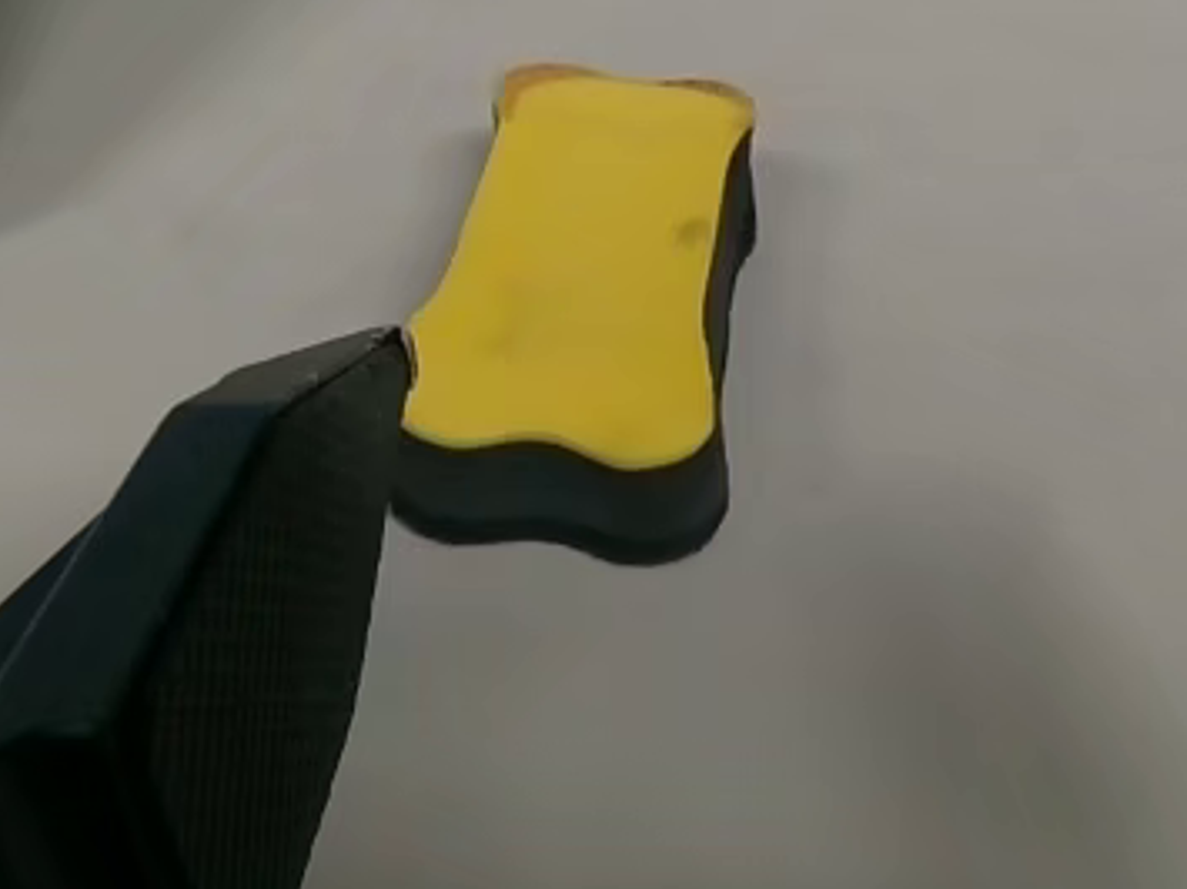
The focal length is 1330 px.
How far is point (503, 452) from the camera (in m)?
0.145
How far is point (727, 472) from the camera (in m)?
0.157
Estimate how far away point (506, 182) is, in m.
0.176
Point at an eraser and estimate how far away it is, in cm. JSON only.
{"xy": [576, 299], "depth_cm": 16.1}
